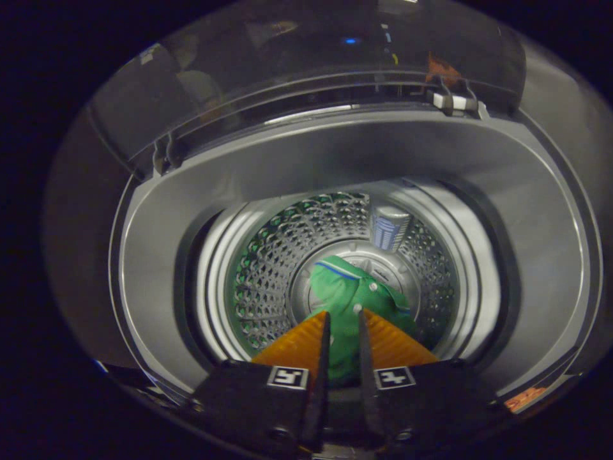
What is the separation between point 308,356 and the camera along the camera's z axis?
0.081m

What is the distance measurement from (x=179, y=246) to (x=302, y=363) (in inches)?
6.82

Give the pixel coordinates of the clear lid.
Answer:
(292, 71)

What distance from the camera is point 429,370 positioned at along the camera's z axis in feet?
0.160

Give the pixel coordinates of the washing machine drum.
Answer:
(274, 255)

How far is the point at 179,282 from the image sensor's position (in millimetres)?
174

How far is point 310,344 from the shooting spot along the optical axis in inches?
3.71

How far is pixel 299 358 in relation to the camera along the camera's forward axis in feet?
0.261

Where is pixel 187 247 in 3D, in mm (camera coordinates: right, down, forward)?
(-127, 20, 188)

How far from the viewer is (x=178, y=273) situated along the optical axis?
177 millimetres

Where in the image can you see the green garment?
[344, 290]

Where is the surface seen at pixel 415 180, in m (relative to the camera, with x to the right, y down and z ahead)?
(0.089, -0.048, 0.150)

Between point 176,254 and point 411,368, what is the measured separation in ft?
0.716

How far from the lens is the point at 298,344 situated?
0.310 feet

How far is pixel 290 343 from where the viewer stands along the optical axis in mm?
96
